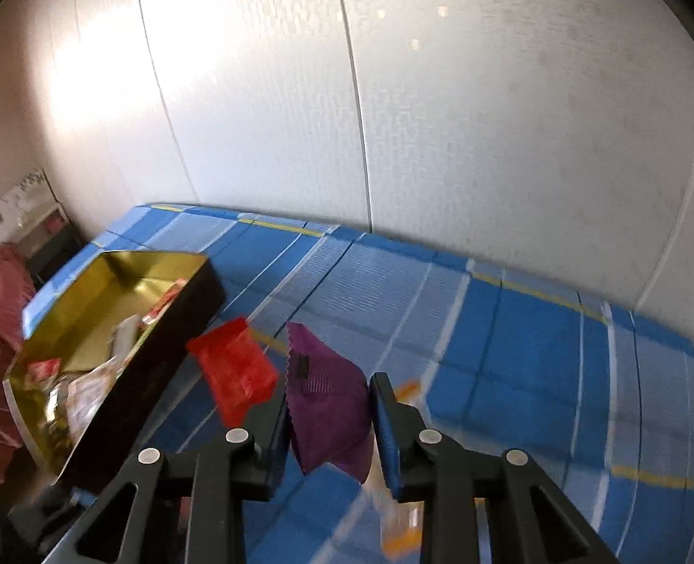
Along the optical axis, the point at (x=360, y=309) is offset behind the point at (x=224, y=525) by 22.9 centimetres.
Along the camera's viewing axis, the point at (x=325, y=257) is 33.2 centimetres out.
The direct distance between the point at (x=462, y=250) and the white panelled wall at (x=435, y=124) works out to 15.7 centimetres.
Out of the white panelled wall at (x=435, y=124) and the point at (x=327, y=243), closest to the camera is the white panelled wall at (x=435, y=124).
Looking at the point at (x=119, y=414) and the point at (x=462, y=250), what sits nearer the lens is the point at (x=119, y=414).
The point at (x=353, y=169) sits 35.5 centimetres from the camera.
